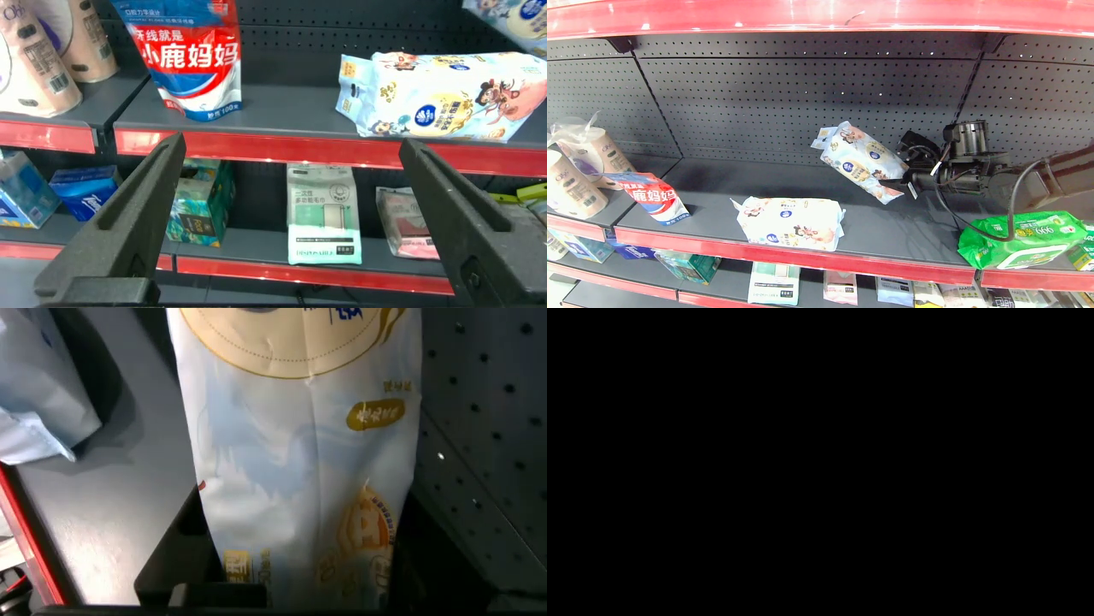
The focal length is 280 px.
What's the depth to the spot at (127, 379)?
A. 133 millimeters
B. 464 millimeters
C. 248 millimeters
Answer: C.
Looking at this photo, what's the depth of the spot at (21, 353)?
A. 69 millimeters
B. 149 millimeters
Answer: B.
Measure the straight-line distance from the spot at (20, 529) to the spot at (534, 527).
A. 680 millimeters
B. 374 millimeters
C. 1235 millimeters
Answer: B.
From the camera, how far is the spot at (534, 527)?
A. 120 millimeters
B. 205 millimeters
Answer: B.
